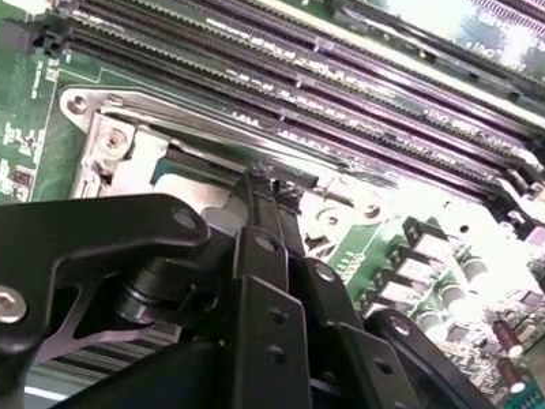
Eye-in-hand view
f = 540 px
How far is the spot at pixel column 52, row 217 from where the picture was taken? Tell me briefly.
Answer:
I'd estimate 90 millimeters.
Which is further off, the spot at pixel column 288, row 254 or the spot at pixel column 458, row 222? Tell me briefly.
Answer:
It would be the spot at pixel column 458, row 222.
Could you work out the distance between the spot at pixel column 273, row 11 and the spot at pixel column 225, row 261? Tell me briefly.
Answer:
Close to 64 millimeters.
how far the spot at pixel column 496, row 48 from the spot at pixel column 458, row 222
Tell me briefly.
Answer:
That's roughly 56 millimeters.
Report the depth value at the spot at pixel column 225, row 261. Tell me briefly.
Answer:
About 115 millimeters.
